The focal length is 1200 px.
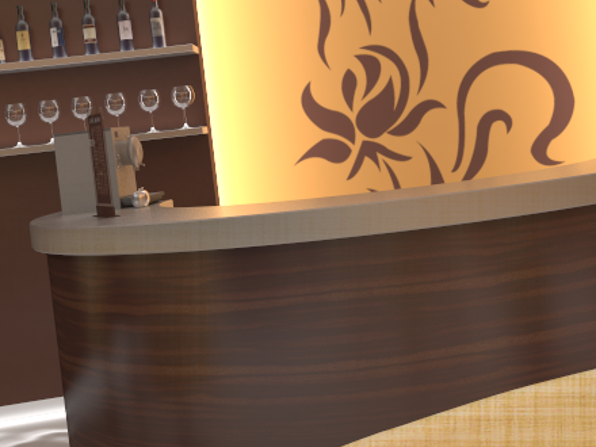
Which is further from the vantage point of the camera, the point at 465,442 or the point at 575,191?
the point at 575,191

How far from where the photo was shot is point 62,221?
15.3 feet

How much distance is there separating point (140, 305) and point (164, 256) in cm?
21

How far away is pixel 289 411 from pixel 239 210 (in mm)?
685

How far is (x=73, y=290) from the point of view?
4.46 m

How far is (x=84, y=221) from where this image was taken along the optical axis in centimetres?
450

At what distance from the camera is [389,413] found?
150 inches

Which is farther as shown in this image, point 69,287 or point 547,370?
point 69,287

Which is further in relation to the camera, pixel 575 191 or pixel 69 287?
pixel 69 287

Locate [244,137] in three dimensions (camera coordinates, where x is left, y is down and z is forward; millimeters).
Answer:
(314, -511, 7155)

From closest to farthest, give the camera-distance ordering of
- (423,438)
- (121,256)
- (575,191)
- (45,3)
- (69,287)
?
(423,438), (575,191), (121,256), (69,287), (45,3)

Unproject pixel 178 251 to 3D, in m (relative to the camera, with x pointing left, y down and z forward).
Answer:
(0.38, 0.09, 3.93)

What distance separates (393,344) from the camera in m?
3.79

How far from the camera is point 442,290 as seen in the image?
12.4 ft

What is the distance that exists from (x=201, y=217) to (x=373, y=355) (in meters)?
0.72

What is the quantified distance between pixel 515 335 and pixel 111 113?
120 inches

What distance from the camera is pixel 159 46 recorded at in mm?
6199

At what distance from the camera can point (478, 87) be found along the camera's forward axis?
6838mm

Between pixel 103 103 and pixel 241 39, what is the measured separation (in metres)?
1.19

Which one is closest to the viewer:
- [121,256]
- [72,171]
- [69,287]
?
[121,256]

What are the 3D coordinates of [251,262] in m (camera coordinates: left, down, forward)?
(0.15, 0.12, 3.87)

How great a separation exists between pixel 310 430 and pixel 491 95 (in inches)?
135

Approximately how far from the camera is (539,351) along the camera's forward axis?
3837 mm
